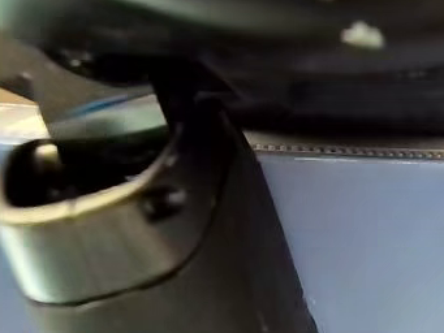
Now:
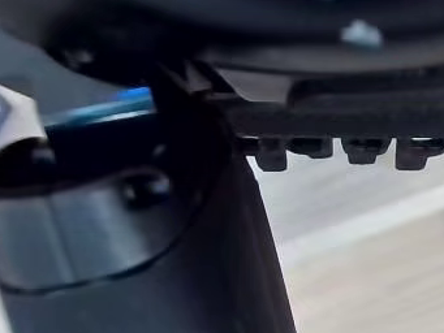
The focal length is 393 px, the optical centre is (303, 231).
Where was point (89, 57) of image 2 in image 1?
on the gripper
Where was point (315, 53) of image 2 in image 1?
on the gripper
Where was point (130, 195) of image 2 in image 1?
on the gripper
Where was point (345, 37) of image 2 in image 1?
on the gripper
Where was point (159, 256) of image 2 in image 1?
on the gripper
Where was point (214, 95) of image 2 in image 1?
on the gripper
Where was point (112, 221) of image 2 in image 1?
moved
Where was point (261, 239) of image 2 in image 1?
on the gripper
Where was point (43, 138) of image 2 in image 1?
on the gripper
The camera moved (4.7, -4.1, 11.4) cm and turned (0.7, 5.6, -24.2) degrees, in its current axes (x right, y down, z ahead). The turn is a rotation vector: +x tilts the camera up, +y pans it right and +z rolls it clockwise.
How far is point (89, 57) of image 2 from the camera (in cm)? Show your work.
Match in image 1: it moves with the camera, so can't triangulate
Estimated depth ≈ 5.2 cm
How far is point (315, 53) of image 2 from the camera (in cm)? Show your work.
Match in image 1: it moves with the camera, so can't triangulate
Estimated depth ≈ 4.9 cm
